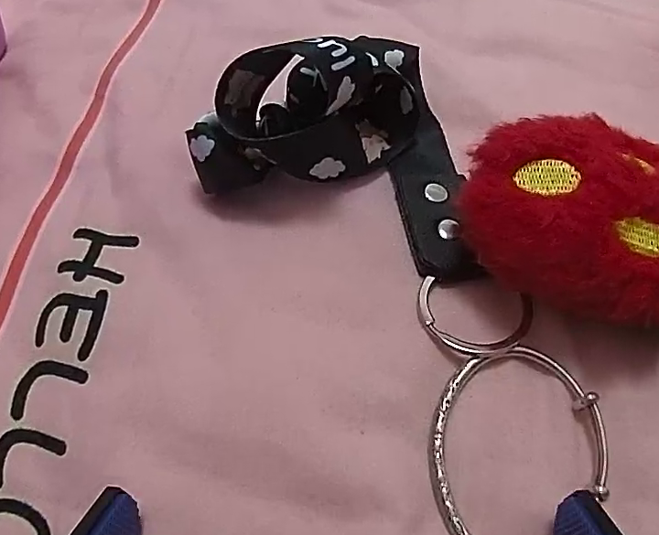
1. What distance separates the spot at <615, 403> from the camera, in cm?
12.3 cm from the camera.
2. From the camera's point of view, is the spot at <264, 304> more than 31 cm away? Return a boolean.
false
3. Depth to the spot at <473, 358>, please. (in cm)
I'd say 13.2 cm.
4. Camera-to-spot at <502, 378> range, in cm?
The camera is 12.9 cm from the spot at <502, 378>.
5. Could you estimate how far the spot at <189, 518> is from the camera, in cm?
The depth is 11.4 cm.
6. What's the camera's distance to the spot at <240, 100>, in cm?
I'd estimate 14.7 cm.
